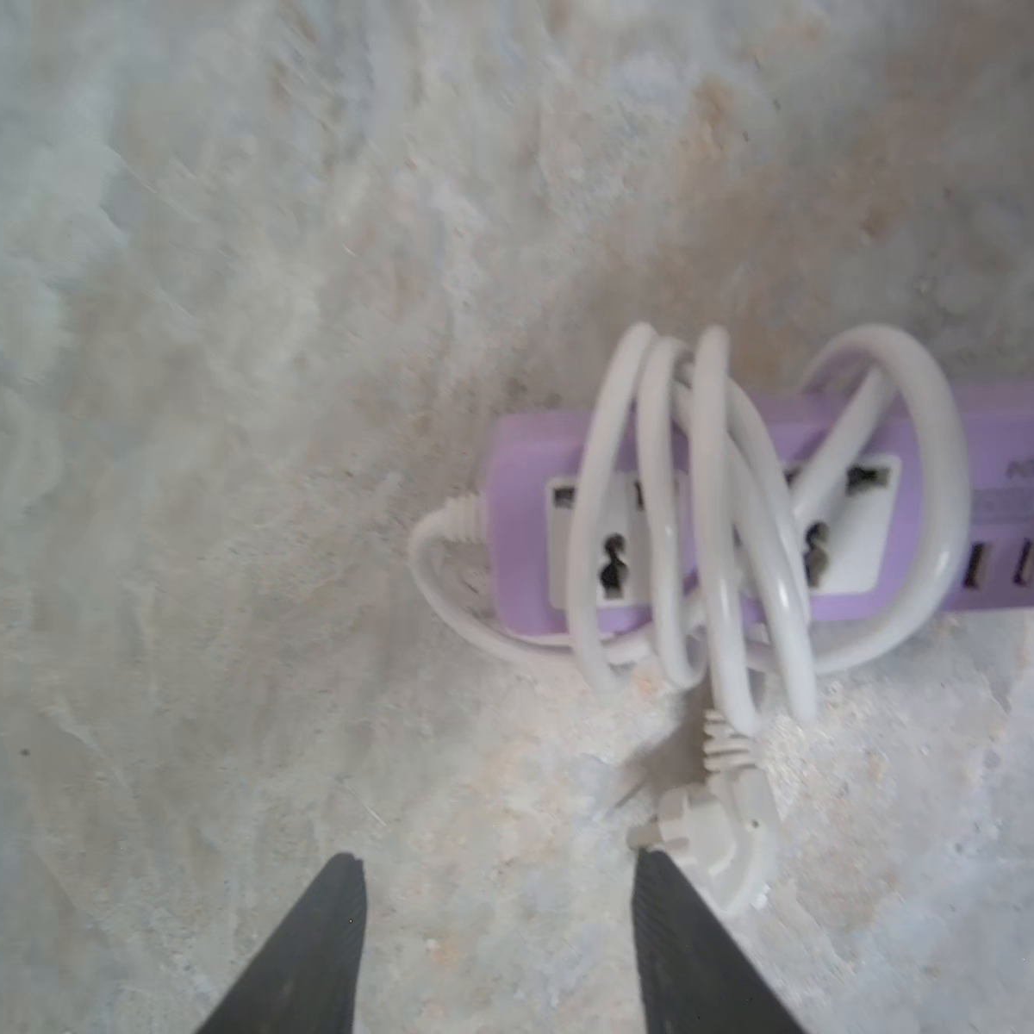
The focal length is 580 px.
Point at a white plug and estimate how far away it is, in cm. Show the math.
Position in the image: (713, 827)
Opposite edges: (676, 787), (777, 851)
Size in pixels = sqrt((777 - 676)**2 + (851 - 787)**2) = 120 px
Real size ~ 3.6 cm
Distance from the camera = focal length * real size / size in pixels = 580 * 3.6 / 120 = 17.4 cm
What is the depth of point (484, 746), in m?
0.201
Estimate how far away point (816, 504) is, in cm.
12.8
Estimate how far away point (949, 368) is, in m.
0.178
